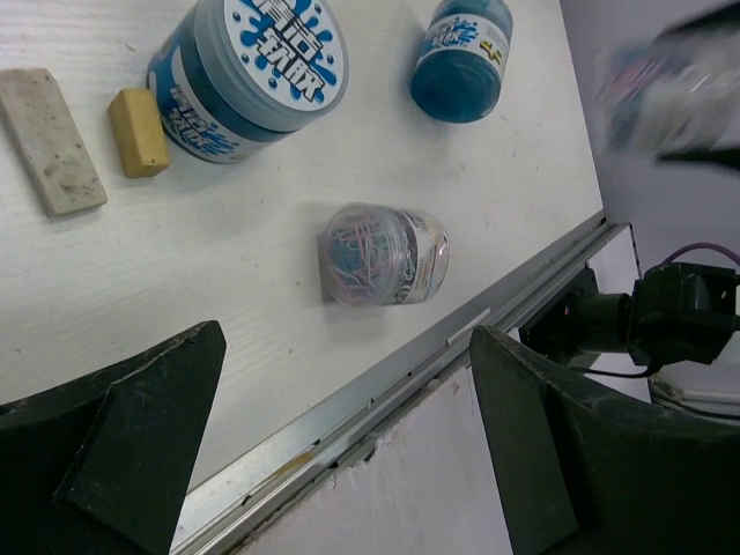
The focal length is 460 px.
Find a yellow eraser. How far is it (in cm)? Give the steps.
Pixel: (132, 110)
Edge pixels: (128, 89), (149, 175)
Span in the image = sqrt((149 - 128)**2 + (175 - 89)**2) = 89 px
Actual span ~ 3.5 cm
Distance = focal length * actual span / span in the image = 460 * 3.5 / 89 = 18.1 cm
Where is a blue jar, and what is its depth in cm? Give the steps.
Pixel: (458, 75)
Edge pixels: (421, 50), (504, 67)
Span in the image = sqrt((504 - 421)**2 + (67 - 50)**2) = 85 px
Actual span ~ 5.9 cm
Distance = focal length * actual span / span in the image = 460 * 5.9 / 85 = 31.9 cm
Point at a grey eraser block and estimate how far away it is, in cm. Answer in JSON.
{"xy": [37, 115], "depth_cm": 16.9}
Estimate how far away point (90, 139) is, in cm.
19.0
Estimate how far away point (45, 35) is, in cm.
18.2
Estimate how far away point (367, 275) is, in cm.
24.6
